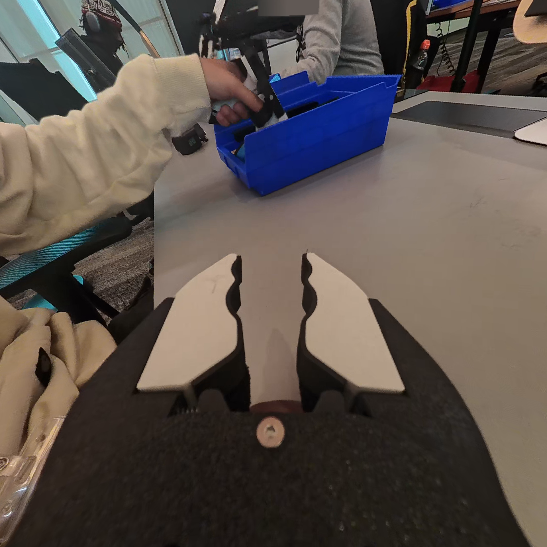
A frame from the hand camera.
Query: Given point (280, 191) and point (27, 2), return the one farther from the camera. Tell me briefly.
Result: It would be point (27, 2).
Query: In this image, is point (434, 310) over 9 centimetres away from the camera?
Result: Yes
Query: Point (218, 75) is how far from the camera (centimeters)? Tell me briefly.
Result: It's 32.9 centimetres away.
Query: Quick one: point (204, 72) or point (96, 431), which is farther out from the camera? Tell me briefly.
Result: I think point (204, 72).
Query: I want to know how far point (99, 355) is from the camera. (in centimeters) Tell me briefly.
Result: About 27.1 centimetres.
